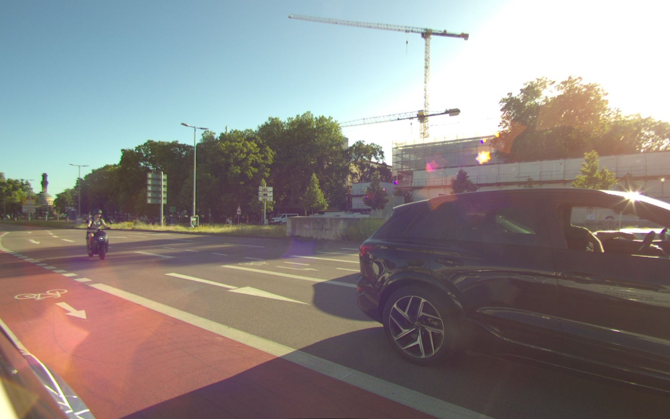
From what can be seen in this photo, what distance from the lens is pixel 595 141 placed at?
51601 mm

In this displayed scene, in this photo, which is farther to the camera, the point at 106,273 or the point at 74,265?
the point at 74,265

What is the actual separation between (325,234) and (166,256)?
23.9 ft

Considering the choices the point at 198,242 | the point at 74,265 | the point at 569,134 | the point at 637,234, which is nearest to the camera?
the point at 637,234

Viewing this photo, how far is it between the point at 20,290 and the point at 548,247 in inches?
362

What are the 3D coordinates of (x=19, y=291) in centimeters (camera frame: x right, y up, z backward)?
(-621, -161, -696)

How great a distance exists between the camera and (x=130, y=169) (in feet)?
261

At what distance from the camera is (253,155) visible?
2743 inches

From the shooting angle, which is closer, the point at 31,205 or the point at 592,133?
the point at 592,133

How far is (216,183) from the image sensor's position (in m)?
58.7

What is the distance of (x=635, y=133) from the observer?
5349cm

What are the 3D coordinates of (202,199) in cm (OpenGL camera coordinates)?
(-2168, 144, -5924)

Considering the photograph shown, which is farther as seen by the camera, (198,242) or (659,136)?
(659,136)

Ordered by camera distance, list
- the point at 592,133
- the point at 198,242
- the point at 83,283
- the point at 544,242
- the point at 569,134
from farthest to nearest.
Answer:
the point at 569,134, the point at 592,133, the point at 198,242, the point at 83,283, the point at 544,242

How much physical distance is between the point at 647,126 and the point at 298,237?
66.3 m

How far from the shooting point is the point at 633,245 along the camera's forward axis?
11.7 ft

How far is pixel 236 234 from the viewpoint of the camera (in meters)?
22.1

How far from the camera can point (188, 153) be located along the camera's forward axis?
78636 millimetres

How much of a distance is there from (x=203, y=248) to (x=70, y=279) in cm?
736

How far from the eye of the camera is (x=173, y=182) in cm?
7665

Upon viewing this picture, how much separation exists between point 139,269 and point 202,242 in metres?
8.98

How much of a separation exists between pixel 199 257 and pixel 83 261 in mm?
3618

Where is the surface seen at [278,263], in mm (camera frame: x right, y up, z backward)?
(-1491, -1568, -10141)
